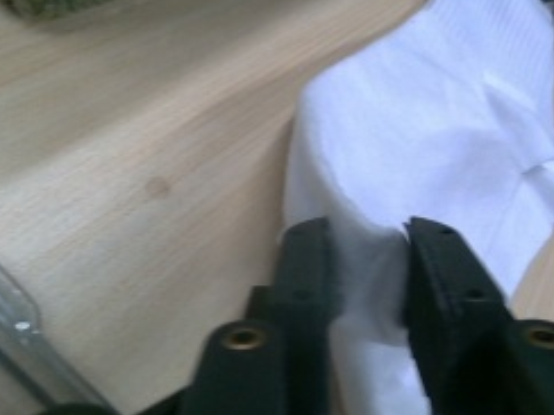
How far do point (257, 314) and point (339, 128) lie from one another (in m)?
0.09

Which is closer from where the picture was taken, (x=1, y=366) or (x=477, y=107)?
(x=1, y=366)

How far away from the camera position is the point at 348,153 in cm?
15.2

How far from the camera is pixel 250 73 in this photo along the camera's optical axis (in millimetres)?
159

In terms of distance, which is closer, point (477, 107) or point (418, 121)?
point (418, 121)

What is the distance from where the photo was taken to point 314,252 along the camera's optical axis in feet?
0.30

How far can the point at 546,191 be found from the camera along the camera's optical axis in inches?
8.13

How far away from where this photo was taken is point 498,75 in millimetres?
225

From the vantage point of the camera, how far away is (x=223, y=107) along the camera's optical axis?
14.8 cm

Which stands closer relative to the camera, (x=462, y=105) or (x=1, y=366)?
(x=1, y=366)

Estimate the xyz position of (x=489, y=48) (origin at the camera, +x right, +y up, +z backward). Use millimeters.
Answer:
(102, 76, -231)

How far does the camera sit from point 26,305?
103 mm

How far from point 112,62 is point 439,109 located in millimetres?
123

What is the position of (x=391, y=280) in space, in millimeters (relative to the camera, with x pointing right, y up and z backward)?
(24, -15, -99)

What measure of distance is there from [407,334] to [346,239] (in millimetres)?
24

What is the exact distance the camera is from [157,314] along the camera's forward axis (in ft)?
0.38

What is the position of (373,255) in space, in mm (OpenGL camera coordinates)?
(20, -10, -100)

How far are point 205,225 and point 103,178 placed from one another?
0.089ft

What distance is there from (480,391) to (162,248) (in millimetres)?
80

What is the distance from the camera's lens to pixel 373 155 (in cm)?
16.5

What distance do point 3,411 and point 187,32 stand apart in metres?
0.11

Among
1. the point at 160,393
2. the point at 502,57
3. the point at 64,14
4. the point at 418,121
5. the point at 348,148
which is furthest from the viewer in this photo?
the point at 502,57

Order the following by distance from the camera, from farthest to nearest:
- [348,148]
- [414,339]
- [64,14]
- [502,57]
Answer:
[502,57], [348,148], [64,14], [414,339]
